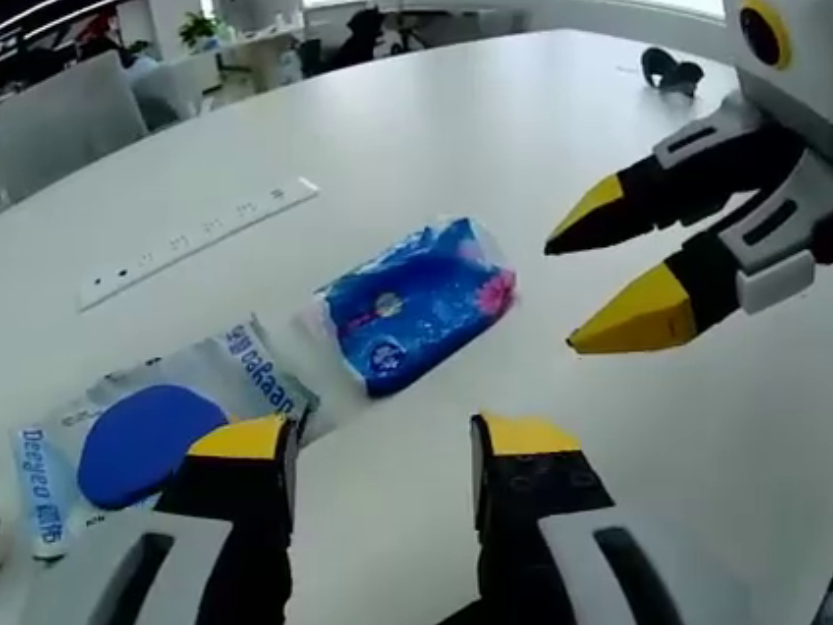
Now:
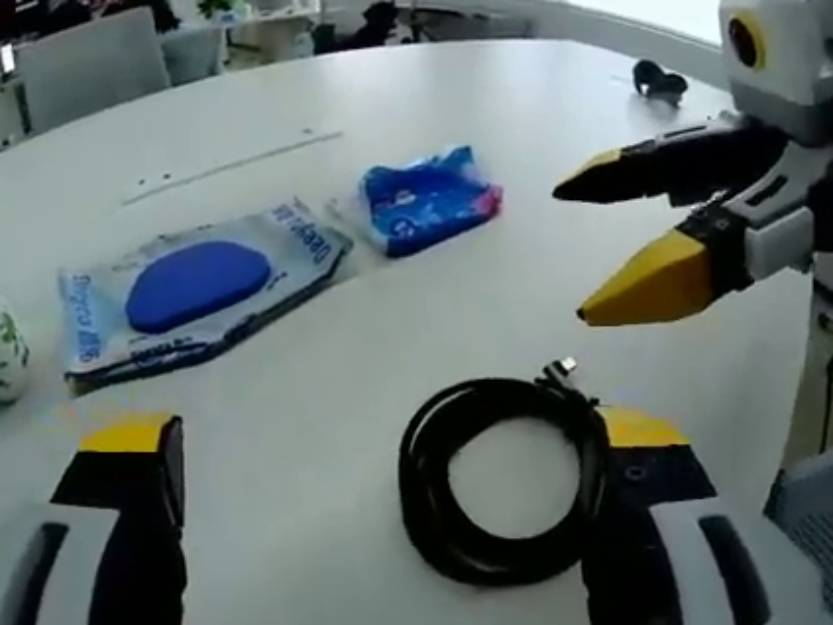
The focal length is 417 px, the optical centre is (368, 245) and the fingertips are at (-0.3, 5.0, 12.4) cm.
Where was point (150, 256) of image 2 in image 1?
[99, 403]
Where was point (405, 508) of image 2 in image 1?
out of view
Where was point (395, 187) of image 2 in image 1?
[375, 292]
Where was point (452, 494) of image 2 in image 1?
out of view
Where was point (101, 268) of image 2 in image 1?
[52, 418]
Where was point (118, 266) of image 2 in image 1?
[69, 417]
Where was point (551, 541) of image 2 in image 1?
out of view
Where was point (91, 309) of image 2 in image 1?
[47, 475]
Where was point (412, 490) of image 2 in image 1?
out of view
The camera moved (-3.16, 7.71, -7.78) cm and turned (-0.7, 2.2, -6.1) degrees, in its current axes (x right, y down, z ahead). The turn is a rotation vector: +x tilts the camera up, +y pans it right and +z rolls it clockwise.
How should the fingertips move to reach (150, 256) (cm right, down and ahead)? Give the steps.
Same point in image 1: (99, 403)
Lens distortion: too large to triangulate
Depth by eye ~ 30.2 cm
Right of the camera ~ -17.6 cm
Down from the camera ~ 0.9 cm
From the fingertips = (right, down, depth) - fingertips = (-17.6, 0.9, 30.2) - (-0.3, 5.0, 12.4) = (-17.3, -4.1, 17.8) cm
Is that point where the fingertips would close? no
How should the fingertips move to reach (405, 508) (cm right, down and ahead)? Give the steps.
Same point in image 1: out of view, so can't triangulate
Depth by eye ~ 15.6 cm
Right of the camera ~ 1.6 cm
Down from the camera ~ 11.5 cm
From the fingertips = (right, down, depth) - fingertips = (1.6, 11.5, 15.6) - (-0.3, 5.0, 12.4) = (1.9, 6.5, 3.2) cm
Is that point where the fingertips would close? no
